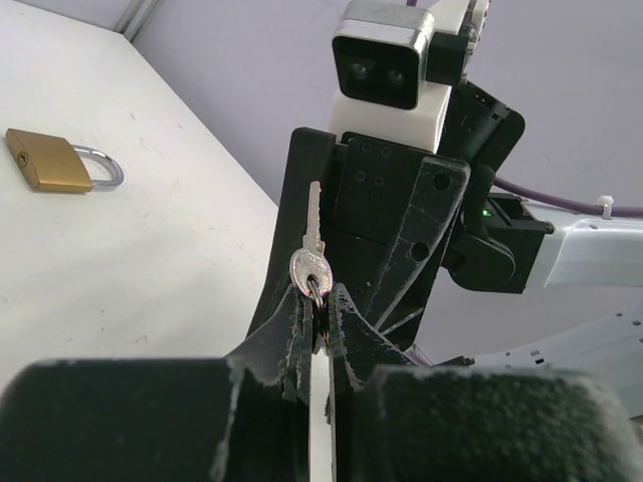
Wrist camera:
Let me know the depth of the thin silver key @ (310, 246). Roughly is fine.
Answer: Approximately 13cm.
Estimate the distance from the camera to pixel (211, 171). Roughly is fine.
Answer: It's 60cm away.
What's the length of the vector from pixel (515, 91) to the thin silver key @ (310, 246)? Roughly is fine.
Answer: ~59cm
So which is further, pixel (353, 243) or pixel (123, 201)?
Answer: That would be pixel (123, 201).
